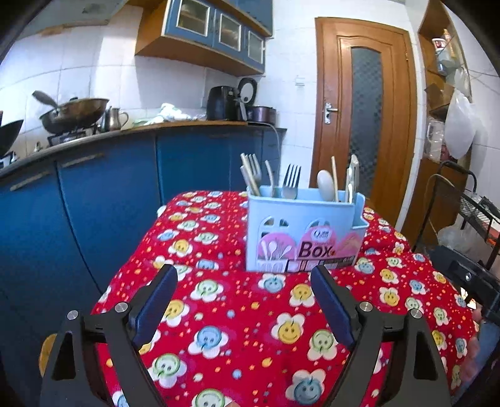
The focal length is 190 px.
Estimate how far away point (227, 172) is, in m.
1.066
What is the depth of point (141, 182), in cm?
62.6
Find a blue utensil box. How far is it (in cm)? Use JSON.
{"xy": [301, 234], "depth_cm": 24.7}
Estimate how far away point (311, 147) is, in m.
1.509
